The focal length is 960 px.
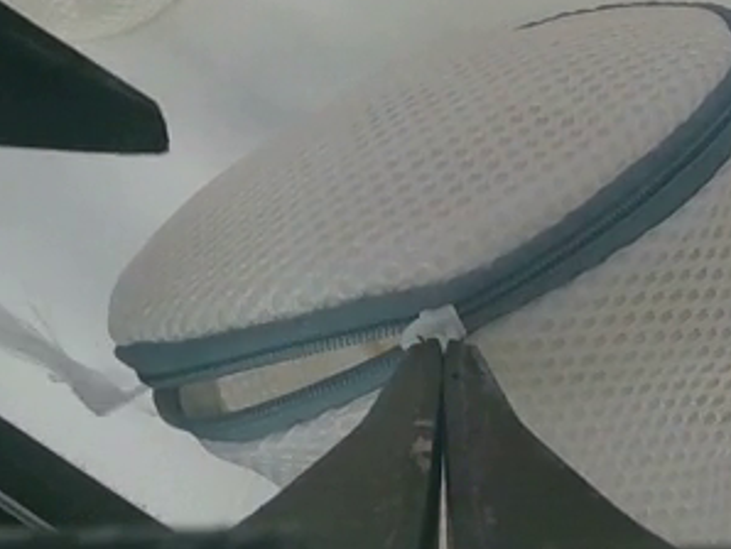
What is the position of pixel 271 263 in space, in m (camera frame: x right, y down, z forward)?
(-0.017, -0.002, 0.175)

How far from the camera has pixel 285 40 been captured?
0.376 metres

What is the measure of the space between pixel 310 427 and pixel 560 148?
66mm

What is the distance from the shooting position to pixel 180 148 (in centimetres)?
38.9

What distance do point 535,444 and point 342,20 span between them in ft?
0.968

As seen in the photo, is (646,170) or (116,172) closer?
(646,170)

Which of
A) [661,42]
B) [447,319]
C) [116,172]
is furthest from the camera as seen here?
[116,172]

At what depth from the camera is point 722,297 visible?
169mm

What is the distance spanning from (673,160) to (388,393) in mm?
73

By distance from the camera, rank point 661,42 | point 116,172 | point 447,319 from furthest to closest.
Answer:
point 116,172 → point 661,42 → point 447,319

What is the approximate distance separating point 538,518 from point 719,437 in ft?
0.344

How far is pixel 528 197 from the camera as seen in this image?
0.158m

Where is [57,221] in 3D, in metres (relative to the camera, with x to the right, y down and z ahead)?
(-0.126, -0.022, 0.407)

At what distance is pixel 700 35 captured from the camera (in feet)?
0.587

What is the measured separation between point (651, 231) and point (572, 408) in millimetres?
33

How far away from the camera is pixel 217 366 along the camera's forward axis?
17.6cm

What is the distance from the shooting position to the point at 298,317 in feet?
0.544

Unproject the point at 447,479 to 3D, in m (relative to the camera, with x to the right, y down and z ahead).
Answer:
(0.008, 0.020, 0.096)

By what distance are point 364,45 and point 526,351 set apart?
0.233 m

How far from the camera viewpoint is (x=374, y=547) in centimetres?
7.4

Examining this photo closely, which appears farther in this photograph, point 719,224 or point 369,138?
point 369,138

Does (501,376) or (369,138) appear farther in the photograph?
(369,138)

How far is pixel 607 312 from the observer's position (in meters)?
0.159
